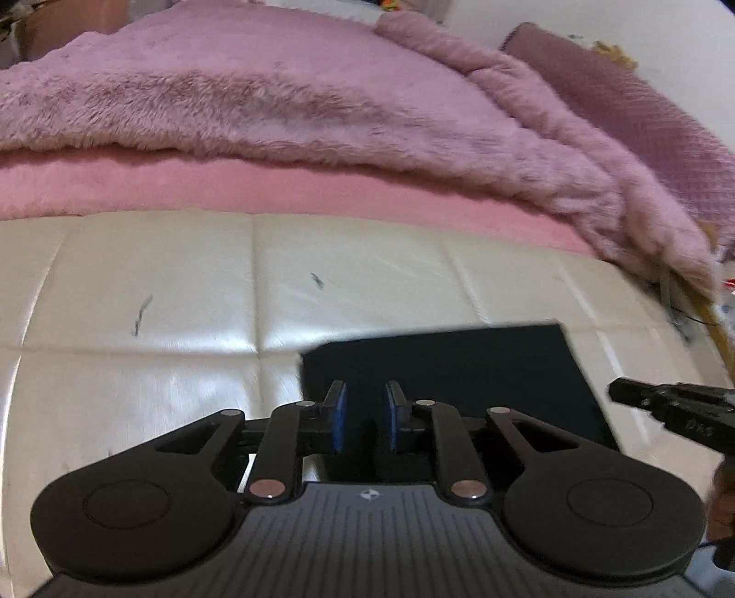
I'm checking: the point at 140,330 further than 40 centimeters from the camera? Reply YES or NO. NO
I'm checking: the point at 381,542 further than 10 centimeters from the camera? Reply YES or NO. NO
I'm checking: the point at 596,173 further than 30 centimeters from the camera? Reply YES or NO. YES
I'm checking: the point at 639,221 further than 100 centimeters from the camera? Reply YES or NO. NO
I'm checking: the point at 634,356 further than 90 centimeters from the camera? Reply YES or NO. NO
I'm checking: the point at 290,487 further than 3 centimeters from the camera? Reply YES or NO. YES
